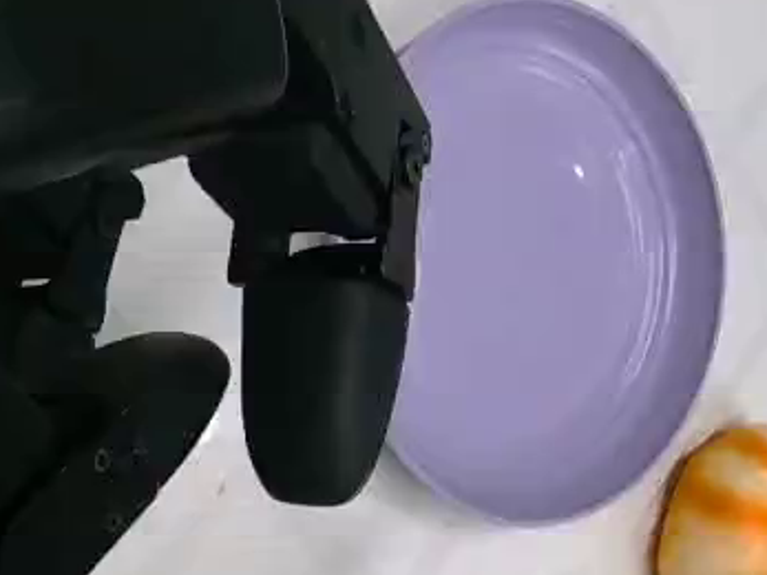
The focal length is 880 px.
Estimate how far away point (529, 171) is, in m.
0.343
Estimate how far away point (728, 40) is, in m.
0.411
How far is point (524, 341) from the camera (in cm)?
34.5
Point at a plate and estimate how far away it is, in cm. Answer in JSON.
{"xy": [578, 281], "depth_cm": 35.8}
